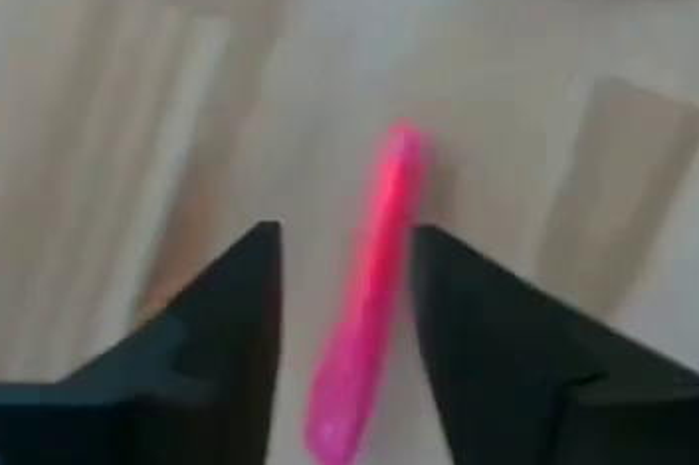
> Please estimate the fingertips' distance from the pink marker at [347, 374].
About 6.2 cm straight-line.
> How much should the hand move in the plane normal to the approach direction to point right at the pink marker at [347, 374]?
Go 0.2 cm right and 5.2 cm down.
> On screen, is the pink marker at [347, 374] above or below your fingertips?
The pink marker at [347, 374] appears below the fingertips in the photo.
